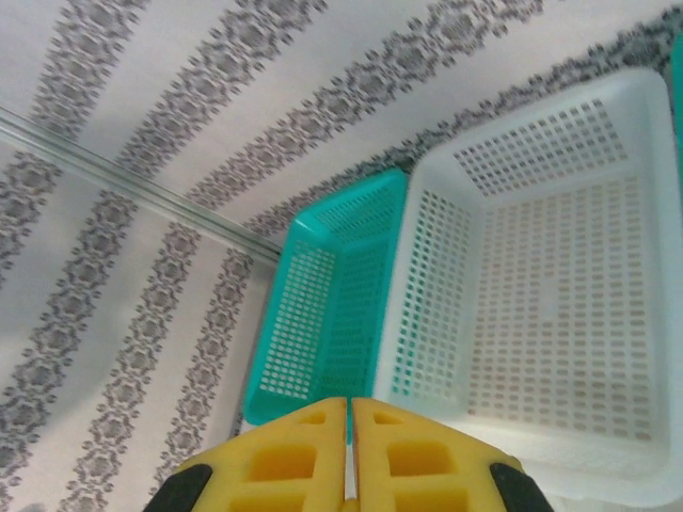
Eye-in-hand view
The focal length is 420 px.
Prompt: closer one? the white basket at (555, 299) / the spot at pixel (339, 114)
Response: the white basket at (555, 299)

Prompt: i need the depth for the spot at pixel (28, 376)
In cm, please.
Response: Somewhere near 65.3 centimetres.

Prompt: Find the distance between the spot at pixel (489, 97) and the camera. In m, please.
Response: It's roughly 0.483 metres from the lens.

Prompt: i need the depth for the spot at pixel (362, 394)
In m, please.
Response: It's roughly 0.587 metres from the lens.

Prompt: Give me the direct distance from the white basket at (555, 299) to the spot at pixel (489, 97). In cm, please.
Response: My estimate is 24.0 centimetres.

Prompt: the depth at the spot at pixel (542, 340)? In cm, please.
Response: 42.7 centimetres.

